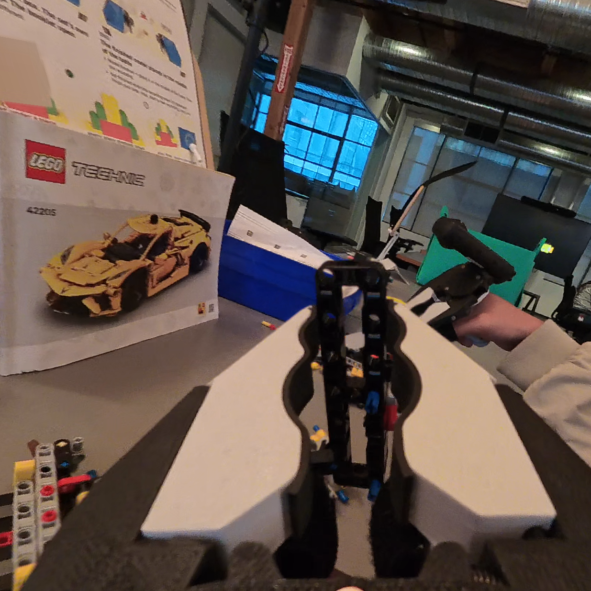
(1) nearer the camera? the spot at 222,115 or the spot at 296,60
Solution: spot at 222,115
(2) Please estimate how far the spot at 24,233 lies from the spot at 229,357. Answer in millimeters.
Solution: 217
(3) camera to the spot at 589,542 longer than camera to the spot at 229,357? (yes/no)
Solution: no
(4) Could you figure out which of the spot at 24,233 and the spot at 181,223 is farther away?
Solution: spot at 181,223
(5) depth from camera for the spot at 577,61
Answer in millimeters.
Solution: 4164
